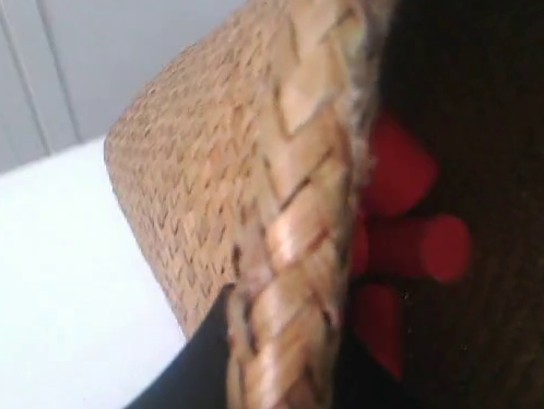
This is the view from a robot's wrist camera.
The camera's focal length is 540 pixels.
1. depth of the pale wall seen at 82,39
(Unit: cm)
59.1 centimeters
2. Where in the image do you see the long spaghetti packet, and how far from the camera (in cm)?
No long spaghetti packet in this image
3. What's the distance from my viewpoint to the spot at pixel 44,191 (cm)?
64.0 centimeters
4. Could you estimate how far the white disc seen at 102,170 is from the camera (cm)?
No white disc in view
